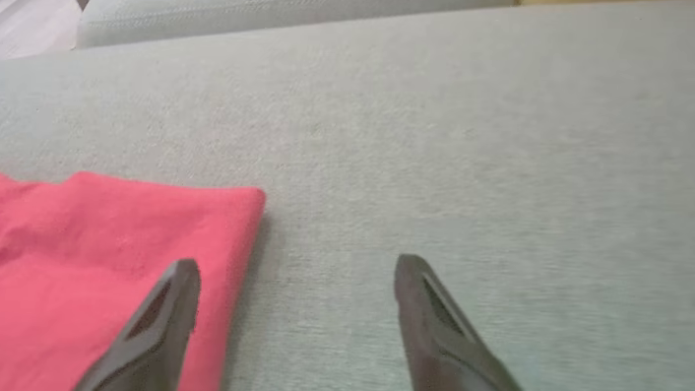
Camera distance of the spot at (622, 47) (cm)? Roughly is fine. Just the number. 32
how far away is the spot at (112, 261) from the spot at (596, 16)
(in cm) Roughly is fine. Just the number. 36
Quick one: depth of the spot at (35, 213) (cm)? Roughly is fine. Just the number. 20
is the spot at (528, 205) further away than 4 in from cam Yes.
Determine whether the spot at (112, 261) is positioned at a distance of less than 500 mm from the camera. Yes.
